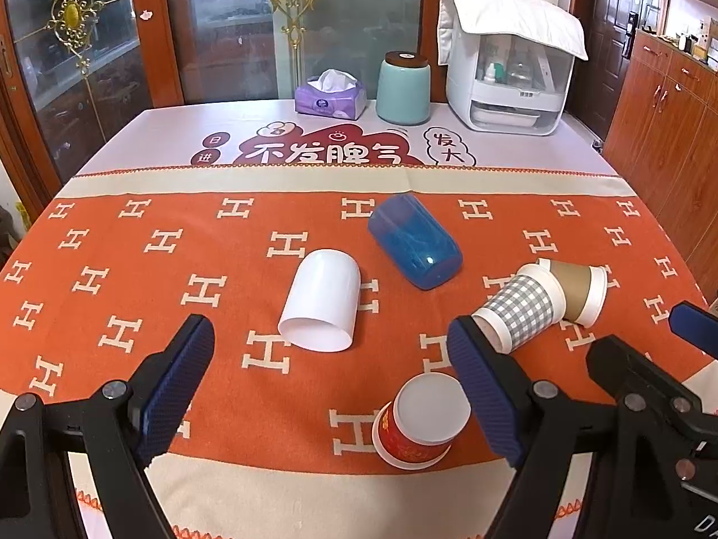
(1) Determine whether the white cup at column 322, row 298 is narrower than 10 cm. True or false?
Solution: true
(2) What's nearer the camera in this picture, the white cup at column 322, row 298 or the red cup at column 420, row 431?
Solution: red cup
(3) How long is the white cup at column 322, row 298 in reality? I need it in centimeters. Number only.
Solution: 10.5
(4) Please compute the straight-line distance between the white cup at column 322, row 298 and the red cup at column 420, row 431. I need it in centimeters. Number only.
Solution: 15.1
